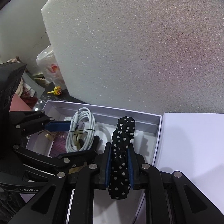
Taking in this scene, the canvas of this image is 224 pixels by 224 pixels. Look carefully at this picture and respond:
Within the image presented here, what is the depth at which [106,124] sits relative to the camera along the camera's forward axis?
0.187m

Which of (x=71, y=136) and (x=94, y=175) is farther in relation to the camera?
(x=71, y=136)

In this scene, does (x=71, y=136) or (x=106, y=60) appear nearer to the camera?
(x=106, y=60)

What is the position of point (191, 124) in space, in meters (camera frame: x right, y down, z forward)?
(0.080, 0.012, 0.085)

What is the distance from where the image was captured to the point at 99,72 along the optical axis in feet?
0.473

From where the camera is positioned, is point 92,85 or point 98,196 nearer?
point 98,196

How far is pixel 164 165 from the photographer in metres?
0.080

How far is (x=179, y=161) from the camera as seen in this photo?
7.4cm

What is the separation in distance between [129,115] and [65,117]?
0.141m

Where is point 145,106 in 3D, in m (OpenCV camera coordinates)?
(0.045, -0.008, 0.141)

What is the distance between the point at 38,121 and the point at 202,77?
20.5cm

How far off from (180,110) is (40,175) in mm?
163

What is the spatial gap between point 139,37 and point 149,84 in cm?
5.4

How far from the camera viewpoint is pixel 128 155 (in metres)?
0.098

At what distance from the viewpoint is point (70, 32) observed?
112 mm

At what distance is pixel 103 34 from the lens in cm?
9.3

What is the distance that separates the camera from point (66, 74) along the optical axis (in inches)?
8.06
